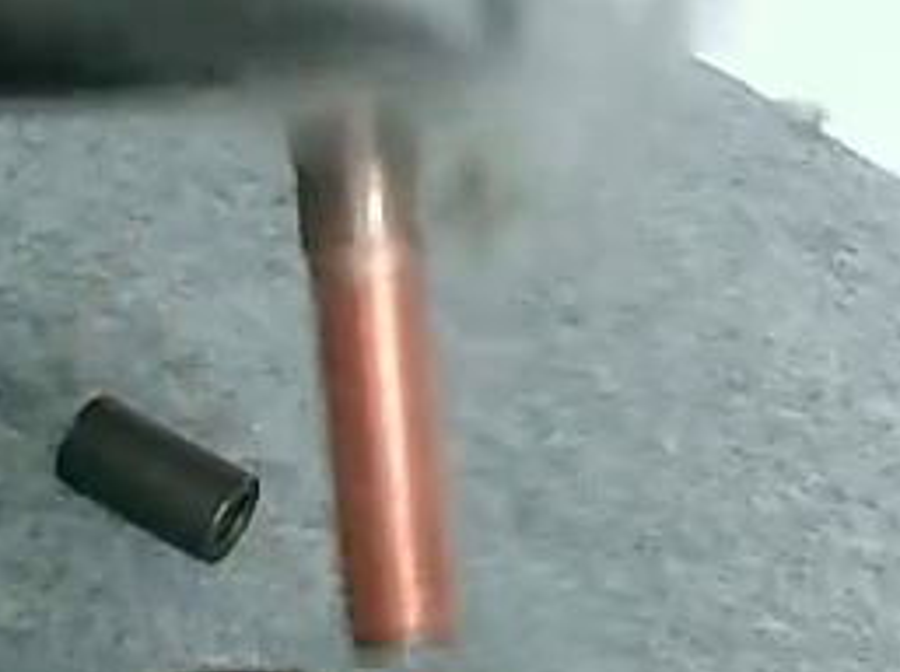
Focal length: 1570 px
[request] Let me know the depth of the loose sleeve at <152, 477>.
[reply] Somewhere near 28 cm.
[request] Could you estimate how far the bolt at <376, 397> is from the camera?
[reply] I'd estimate 12 cm.
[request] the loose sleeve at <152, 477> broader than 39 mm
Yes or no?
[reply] no
